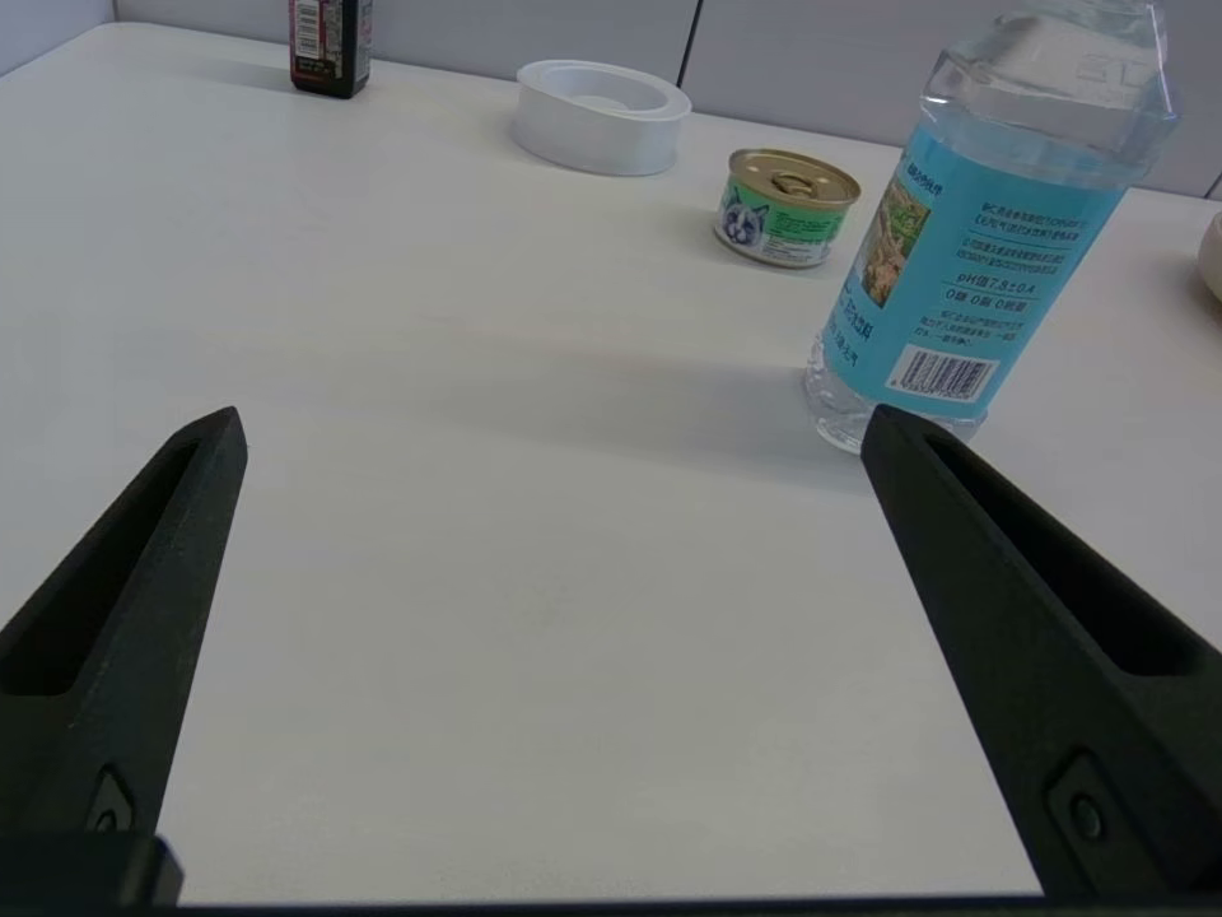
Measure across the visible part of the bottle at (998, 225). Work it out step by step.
Physical size ≈ 6.0 cm
Opposite edges: (894, 173), (1076, 264)
Size in pixels = √((1076 − 894)² + (264 − 173)²) = 203 px
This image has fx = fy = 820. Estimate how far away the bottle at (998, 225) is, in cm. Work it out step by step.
Distance = focal length × physical size ÷ size in pixels = 820 × 6.0 ÷ 203 = 24.2 cm
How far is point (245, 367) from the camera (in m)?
0.293
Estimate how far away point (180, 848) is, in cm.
16.7
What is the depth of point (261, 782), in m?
0.181
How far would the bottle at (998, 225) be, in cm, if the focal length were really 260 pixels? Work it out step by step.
Distance = focal length × physical size ÷ size in pixels = 260 × 6.0 ÷ 203 = 7.7 cm
